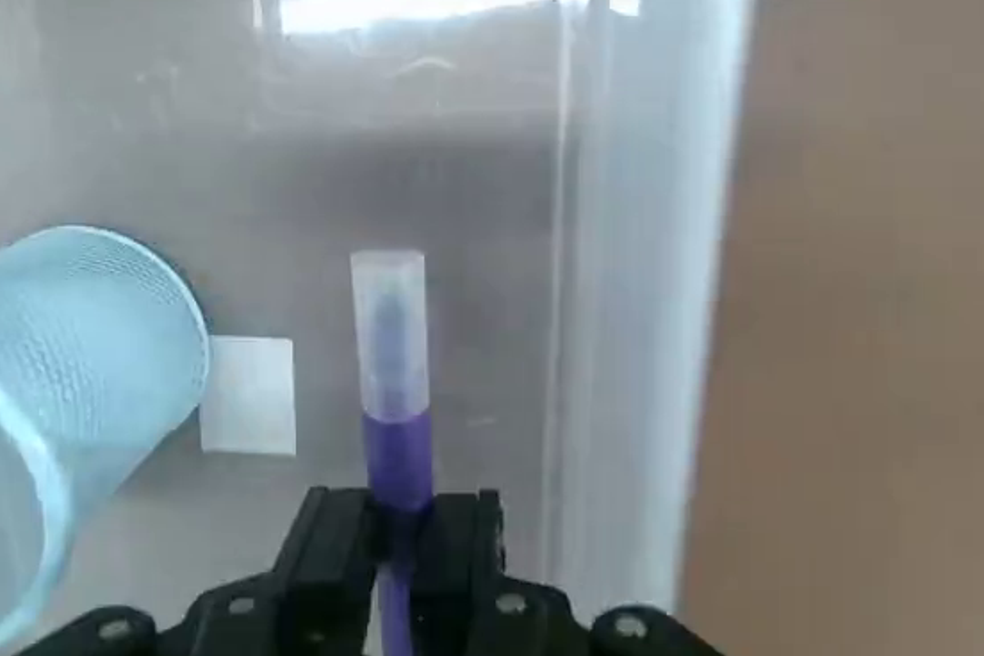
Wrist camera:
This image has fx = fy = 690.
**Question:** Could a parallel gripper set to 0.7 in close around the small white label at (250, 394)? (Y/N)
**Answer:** N

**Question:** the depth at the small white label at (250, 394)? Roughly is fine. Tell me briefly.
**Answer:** The range from the camera to the small white label at (250, 394) is 25 cm.

